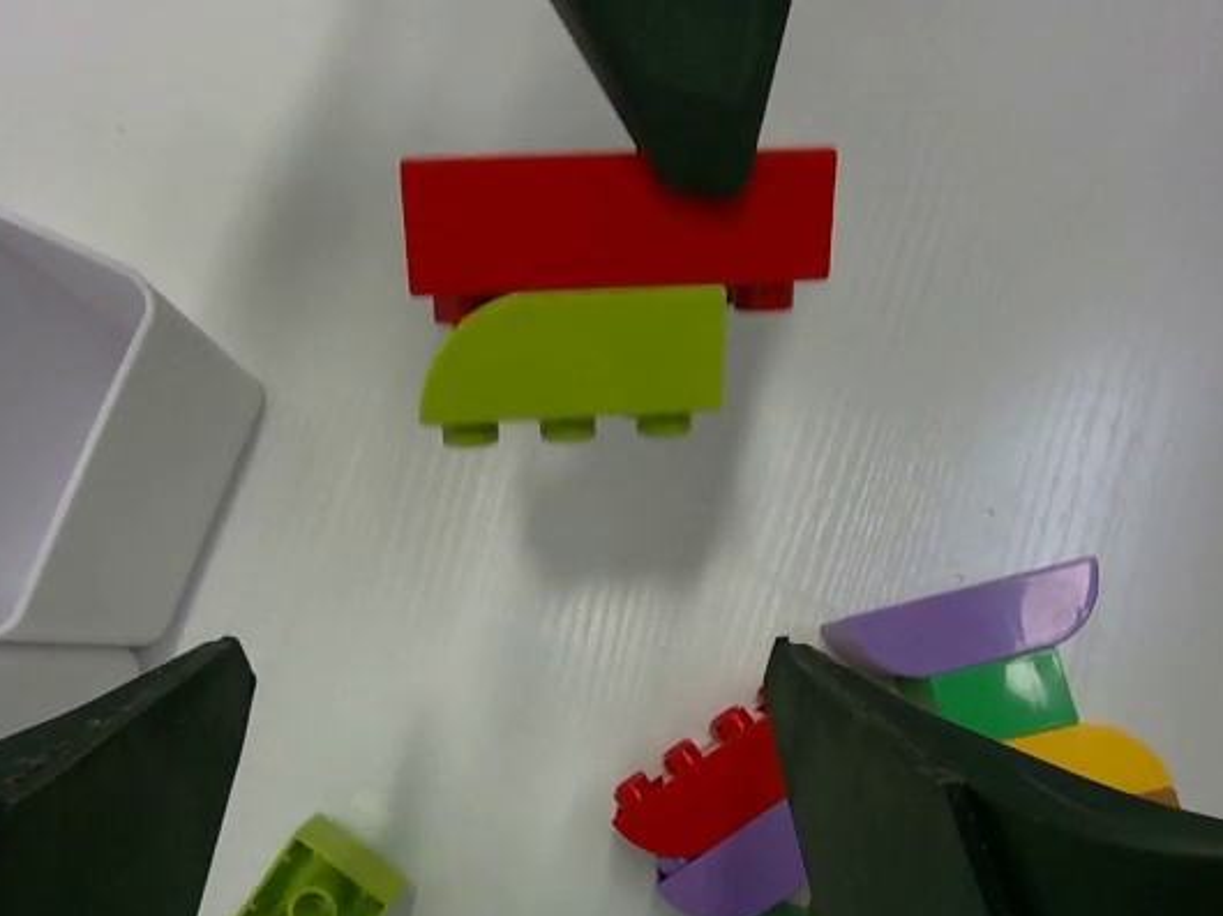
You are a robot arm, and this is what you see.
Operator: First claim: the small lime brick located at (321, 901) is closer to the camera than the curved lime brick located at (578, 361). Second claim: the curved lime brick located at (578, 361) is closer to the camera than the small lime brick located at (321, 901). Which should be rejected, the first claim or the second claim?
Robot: the first claim
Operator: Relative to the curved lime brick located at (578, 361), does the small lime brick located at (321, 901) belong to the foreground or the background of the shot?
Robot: the background
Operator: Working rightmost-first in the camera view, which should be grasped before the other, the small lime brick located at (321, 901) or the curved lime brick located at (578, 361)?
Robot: the curved lime brick
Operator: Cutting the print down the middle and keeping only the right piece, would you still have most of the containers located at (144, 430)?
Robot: no
